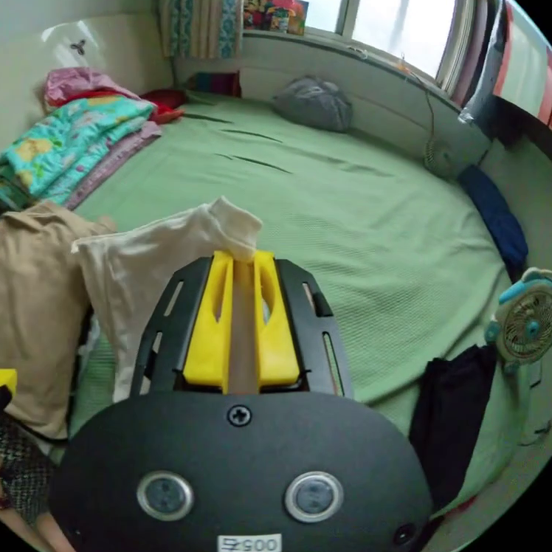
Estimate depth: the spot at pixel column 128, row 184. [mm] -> 443 mm.
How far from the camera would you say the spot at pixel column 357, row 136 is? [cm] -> 93.1 cm.
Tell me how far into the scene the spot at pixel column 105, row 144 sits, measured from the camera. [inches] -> 15.0 in.
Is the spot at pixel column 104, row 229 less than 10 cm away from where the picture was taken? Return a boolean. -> False
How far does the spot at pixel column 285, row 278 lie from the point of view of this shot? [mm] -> 98 mm.
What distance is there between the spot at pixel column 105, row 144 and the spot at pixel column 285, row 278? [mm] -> 679 mm.
